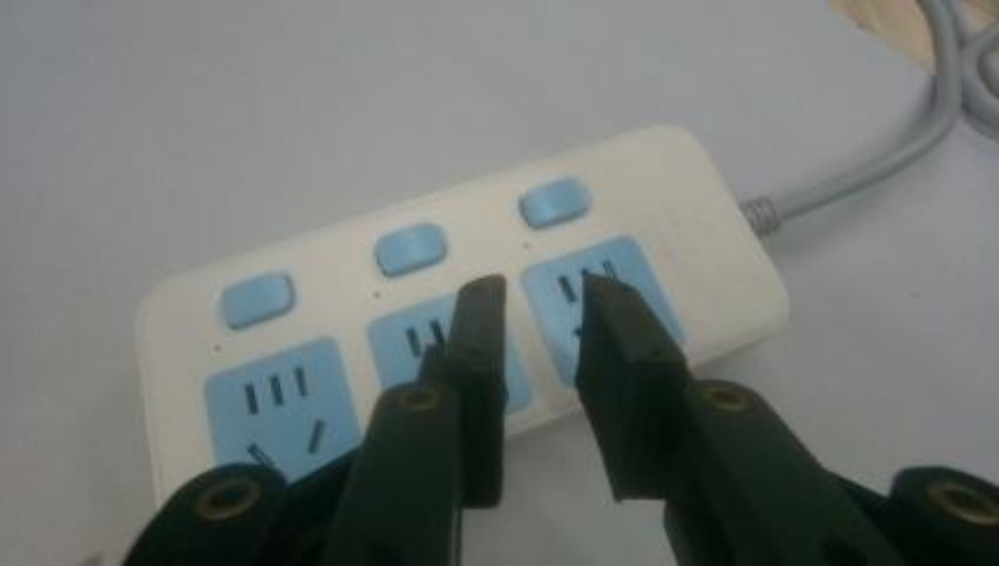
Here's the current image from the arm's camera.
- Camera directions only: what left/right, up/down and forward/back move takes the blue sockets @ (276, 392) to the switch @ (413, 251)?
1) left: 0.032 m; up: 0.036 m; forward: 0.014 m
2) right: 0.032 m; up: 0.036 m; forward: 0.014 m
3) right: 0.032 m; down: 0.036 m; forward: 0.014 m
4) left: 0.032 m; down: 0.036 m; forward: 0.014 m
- 2) right: 0.032 m; up: 0.036 m; forward: 0.014 m
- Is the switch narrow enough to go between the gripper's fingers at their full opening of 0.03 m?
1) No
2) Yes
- 2) Yes
